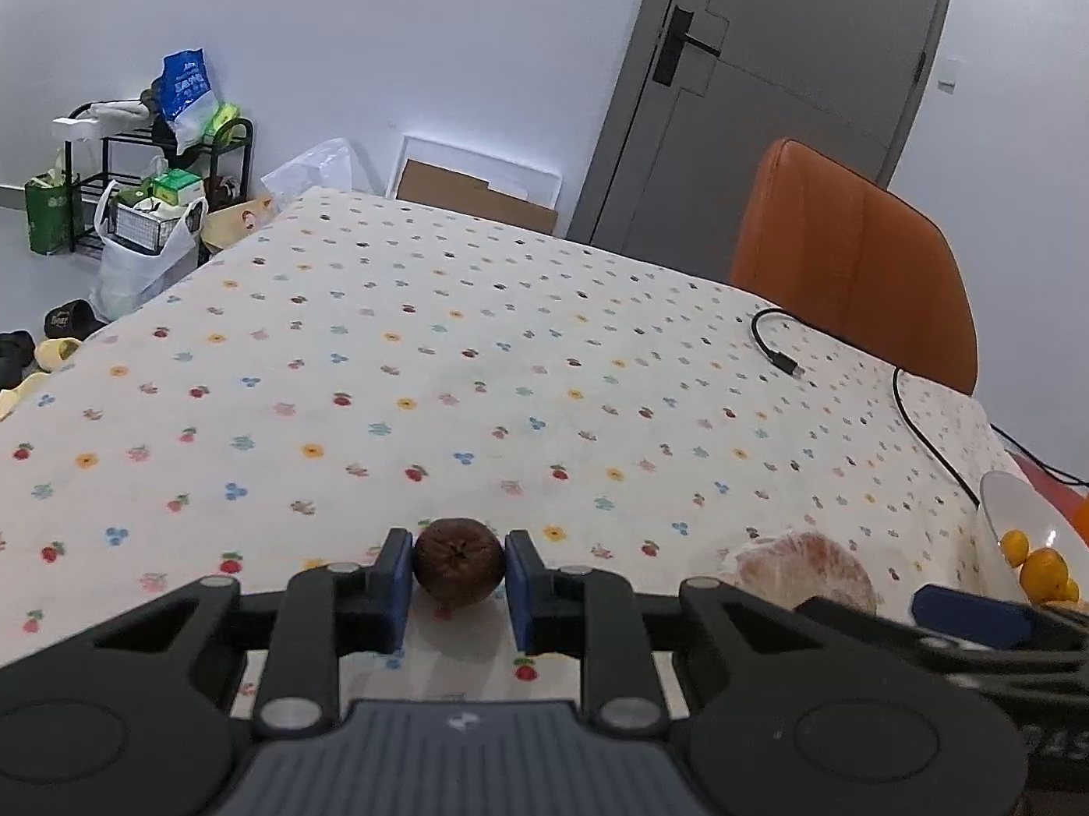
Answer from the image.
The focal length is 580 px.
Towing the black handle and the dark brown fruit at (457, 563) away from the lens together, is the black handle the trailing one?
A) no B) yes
A
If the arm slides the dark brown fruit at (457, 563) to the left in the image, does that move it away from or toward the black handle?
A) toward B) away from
B
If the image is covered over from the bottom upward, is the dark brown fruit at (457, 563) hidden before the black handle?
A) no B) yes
B
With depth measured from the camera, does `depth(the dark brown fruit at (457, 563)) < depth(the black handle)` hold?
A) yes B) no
A
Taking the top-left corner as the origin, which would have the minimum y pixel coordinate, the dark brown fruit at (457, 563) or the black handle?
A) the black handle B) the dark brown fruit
A
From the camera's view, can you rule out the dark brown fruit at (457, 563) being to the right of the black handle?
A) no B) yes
B
